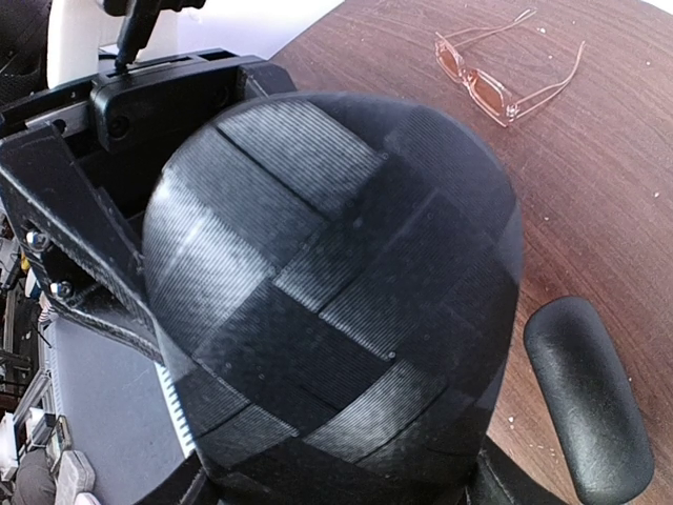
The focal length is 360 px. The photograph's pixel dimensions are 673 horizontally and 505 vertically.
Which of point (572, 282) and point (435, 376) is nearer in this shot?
point (435, 376)

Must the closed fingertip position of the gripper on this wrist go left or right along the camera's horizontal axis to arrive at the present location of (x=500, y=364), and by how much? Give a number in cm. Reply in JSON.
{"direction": "right", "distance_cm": 2.8}

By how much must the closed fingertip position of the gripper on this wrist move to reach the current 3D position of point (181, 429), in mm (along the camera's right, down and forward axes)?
(-189, 155, 260)

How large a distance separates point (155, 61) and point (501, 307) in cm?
13.7

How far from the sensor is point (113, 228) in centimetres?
6.6

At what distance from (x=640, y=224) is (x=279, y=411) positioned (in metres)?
0.318

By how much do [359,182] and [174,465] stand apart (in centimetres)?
44.0

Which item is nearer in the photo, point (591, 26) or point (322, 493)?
point (322, 493)

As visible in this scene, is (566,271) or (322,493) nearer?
(322,493)

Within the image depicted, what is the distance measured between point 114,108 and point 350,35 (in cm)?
50.6

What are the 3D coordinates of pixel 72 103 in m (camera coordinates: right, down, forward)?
(-0.085, -0.046, 0.084)

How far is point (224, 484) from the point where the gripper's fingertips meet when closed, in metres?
0.040

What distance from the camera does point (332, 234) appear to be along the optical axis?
5.0 centimetres

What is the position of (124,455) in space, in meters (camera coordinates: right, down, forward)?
(-0.305, 0.287, 0.380)

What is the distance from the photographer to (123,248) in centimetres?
6.6

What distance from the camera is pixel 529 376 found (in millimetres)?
234

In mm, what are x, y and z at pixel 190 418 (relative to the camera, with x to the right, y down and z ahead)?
(-28, 31, 56)

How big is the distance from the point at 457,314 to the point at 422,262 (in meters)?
0.011

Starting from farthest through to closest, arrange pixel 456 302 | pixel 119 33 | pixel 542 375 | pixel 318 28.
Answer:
pixel 318 28 → pixel 542 375 → pixel 119 33 → pixel 456 302

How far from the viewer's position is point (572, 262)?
248 mm

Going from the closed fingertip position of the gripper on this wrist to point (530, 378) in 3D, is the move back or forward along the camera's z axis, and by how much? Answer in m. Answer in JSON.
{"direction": "forward", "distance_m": 0.141}

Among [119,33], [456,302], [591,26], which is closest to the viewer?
[456,302]

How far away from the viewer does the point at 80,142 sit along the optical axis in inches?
3.56

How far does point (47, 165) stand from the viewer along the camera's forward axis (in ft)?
0.201

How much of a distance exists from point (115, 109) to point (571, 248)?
307mm

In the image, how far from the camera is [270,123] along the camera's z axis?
0.162 ft

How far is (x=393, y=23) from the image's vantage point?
17.92 inches
